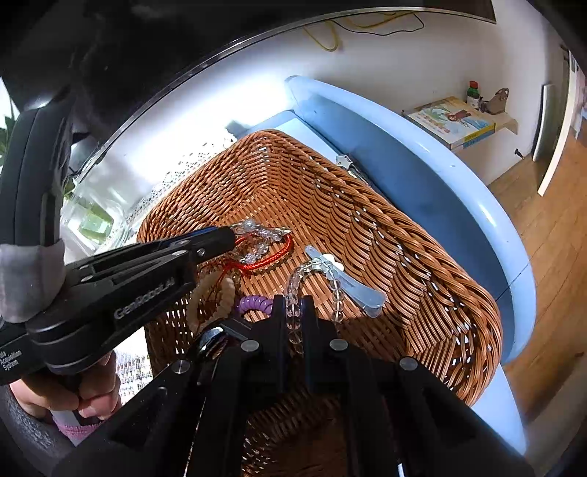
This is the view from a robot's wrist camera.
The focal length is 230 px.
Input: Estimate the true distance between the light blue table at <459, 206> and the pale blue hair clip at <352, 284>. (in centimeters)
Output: 8.7 centimeters
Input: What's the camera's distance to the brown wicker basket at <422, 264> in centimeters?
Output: 10.6 centimeters
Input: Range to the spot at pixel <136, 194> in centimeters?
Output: 39.9 centimeters
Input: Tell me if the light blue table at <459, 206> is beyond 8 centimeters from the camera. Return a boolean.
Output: True
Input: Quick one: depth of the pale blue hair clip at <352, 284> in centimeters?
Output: 14.9 centimeters
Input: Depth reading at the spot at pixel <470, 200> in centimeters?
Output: 9.6 centimeters
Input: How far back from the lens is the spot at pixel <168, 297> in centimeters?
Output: 7.7 centimeters
